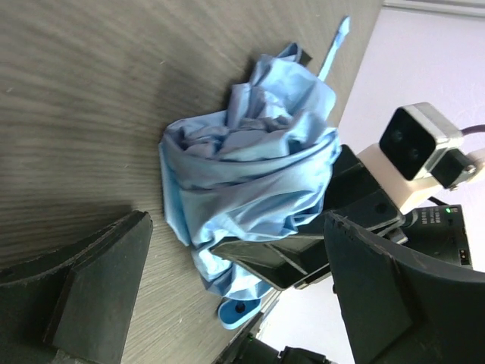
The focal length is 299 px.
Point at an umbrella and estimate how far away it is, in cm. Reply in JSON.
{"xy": [250, 178], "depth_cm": 14.0}
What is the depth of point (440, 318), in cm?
6.4
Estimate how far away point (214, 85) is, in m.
0.18
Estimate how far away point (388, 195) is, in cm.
21.4
